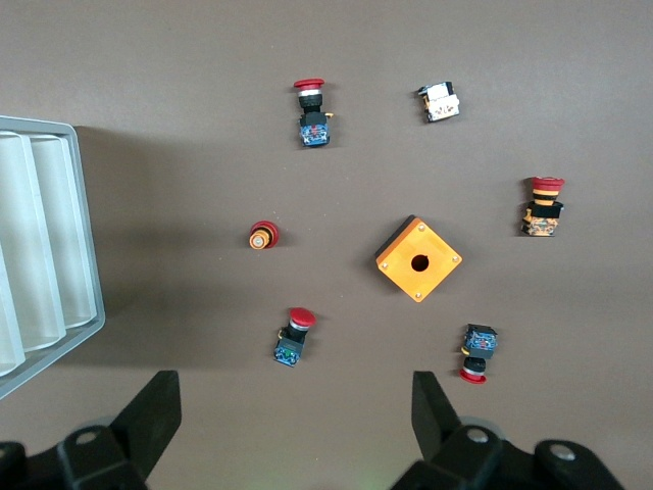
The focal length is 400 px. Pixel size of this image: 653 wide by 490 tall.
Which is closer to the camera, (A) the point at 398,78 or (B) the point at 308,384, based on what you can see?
(A) the point at 398,78

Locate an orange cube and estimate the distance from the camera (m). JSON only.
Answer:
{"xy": [418, 260], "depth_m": 0.498}

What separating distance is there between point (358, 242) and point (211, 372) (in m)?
0.298

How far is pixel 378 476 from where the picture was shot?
24.88 inches

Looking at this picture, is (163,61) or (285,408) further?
(285,408)

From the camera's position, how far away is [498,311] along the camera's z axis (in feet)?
1.841

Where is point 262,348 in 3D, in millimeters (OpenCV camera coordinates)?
(-99, 147, 586)

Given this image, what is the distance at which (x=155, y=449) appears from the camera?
130 mm

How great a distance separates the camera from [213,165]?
52.6 centimetres

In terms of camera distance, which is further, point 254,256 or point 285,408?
point 285,408

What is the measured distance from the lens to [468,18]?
476 millimetres

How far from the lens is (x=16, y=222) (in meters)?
0.446

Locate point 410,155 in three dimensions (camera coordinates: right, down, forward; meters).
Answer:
(0.106, -0.122, 0.515)

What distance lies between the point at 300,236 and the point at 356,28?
271 mm

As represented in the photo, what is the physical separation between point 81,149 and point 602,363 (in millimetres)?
795

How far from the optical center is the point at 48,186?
0.493m

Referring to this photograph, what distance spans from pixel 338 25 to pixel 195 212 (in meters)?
0.304

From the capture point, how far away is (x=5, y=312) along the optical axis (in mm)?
416
